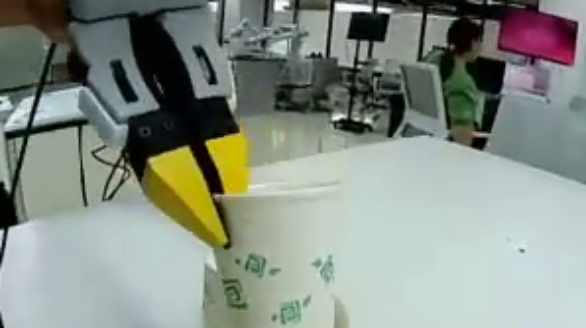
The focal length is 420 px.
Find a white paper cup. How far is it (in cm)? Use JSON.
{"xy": [286, 228], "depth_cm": 17.5}
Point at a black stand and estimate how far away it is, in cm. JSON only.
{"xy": [347, 120], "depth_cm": 492.0}
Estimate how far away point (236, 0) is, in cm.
555.3
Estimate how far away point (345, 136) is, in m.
4.572
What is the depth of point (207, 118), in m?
0.188
